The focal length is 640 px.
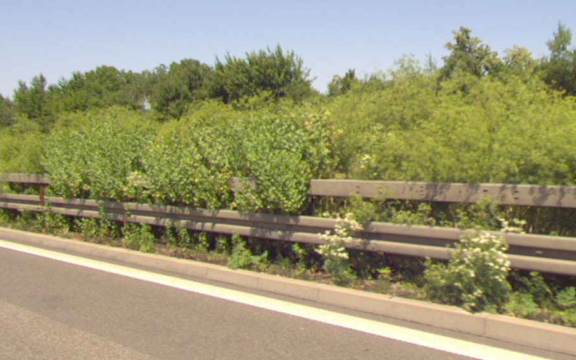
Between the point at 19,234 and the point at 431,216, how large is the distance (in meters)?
9.10

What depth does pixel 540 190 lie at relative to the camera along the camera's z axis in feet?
17.9

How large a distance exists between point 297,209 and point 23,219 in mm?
10594

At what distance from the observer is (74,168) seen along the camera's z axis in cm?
1178

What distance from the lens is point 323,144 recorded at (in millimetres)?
7940

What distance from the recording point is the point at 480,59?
127 ft

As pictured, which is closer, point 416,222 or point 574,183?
point 574,183

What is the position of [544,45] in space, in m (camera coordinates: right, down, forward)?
(13.93, -7.06, 33.09)

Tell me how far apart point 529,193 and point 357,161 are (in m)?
2.38

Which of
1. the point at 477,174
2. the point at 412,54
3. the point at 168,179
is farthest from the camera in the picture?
the point at 168,179

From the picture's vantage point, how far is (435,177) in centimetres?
668

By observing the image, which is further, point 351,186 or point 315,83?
point 315,83

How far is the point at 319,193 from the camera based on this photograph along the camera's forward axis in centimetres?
762

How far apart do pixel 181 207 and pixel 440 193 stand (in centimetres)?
503

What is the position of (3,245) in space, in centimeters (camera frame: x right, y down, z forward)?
(-507, 112, 1253)

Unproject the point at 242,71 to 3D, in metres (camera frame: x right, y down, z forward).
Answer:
(-3.49, -8.36, 51.40)

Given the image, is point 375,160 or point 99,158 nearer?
point 375,160

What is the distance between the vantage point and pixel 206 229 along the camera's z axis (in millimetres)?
9019

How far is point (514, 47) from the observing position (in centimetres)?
3727

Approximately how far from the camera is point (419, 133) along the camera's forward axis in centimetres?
694

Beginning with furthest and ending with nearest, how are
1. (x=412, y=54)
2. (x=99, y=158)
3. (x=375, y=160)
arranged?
(x=99, y=158) → (x=412, y=54) → (x=375, y=160)

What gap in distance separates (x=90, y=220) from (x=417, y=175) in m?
6.96

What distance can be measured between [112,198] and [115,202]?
2.80 feet
